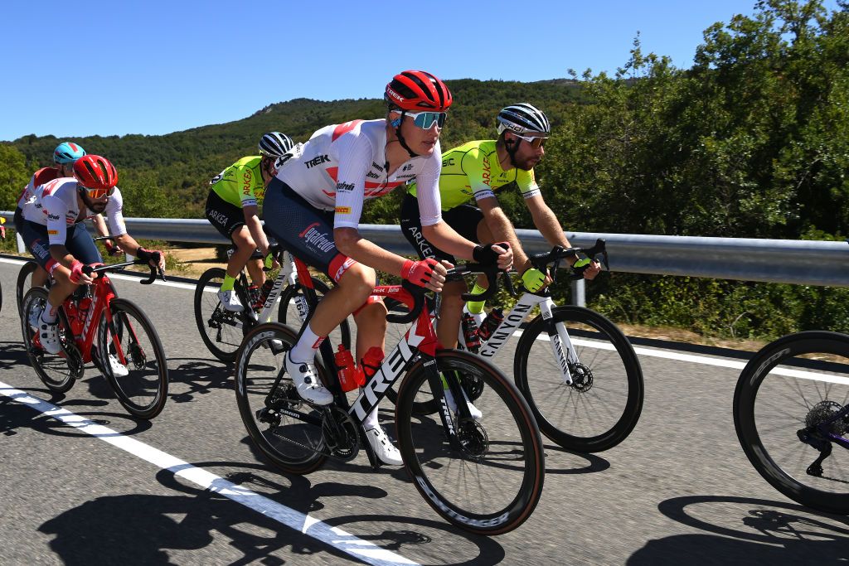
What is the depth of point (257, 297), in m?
6.49
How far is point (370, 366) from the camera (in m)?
3.70
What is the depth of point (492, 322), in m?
4.79
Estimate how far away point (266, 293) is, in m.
6.36
